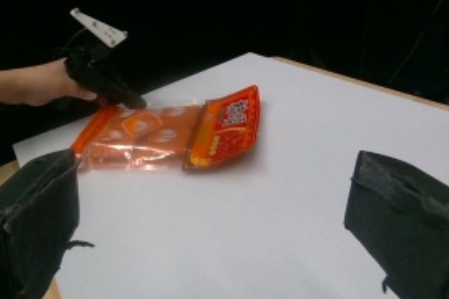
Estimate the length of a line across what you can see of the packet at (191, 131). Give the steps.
Actual size ≈ 26.8 cm
Endpoints: (72, 148), (256, 123)
Apparent size = sqrt((256 - 72)^2 + (148 - 123)^2) = 186 px
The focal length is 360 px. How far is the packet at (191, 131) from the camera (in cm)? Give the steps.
Depth = focal length * actual size / apparent size = 360 * 26.8 / 186 = 51.9 cm
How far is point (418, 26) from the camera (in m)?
1.32
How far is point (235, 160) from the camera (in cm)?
44.1
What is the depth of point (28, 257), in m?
0.07
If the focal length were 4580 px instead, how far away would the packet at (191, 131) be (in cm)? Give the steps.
Depth = focal length * actual size / apparent size = 4580 * 26.8 / 186 = 659.9 cm
